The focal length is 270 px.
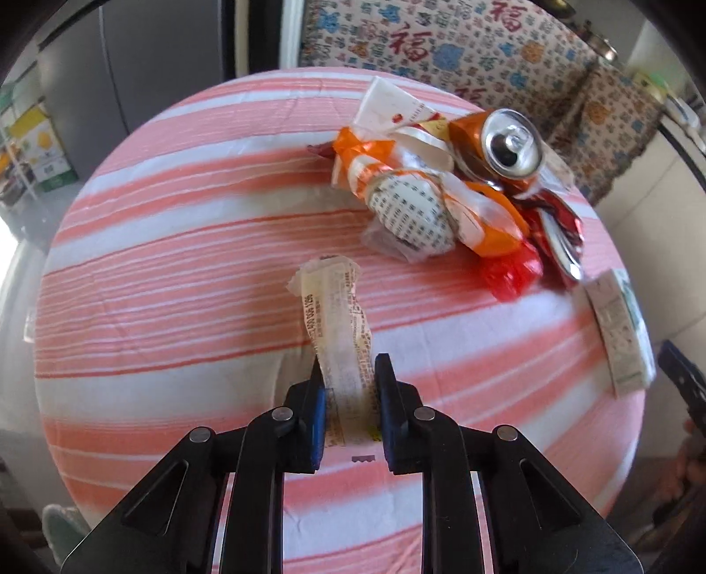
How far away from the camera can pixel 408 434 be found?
7.5 centimetres

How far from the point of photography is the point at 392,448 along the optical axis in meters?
0.07

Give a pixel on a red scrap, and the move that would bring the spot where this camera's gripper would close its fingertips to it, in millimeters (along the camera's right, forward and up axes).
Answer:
(512, 270), offset (97, 12, 49)

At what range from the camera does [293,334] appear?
0.14 metres

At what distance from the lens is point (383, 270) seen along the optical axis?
0.541 feet

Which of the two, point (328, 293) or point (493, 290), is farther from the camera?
point (493, 290)

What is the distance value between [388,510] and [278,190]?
0.21 m

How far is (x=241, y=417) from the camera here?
113 mm

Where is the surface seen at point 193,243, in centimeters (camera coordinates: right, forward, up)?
(-10.1, 15.2, 3.3)

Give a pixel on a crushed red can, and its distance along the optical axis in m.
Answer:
(561, 230), 0.160 m

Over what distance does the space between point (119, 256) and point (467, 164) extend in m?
0.26

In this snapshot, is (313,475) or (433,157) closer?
(313,475)

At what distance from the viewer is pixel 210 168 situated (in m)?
0.18

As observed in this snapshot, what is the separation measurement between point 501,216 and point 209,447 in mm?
170

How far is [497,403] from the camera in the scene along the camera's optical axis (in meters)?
0.14

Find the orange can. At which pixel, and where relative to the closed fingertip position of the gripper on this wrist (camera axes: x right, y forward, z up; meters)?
(508,141), offset (0.111, 0.015, 0.142)

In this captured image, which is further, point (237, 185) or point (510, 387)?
point (237, 185)

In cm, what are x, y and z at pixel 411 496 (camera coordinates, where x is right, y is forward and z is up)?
(3.0, 10.3, -9.9)

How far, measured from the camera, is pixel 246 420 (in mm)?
113

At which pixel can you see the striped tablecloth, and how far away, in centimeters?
[177, 274], 14.0 centimeters

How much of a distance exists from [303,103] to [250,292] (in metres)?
0.24

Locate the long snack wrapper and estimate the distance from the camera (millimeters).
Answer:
(342,336), 109 millimeters
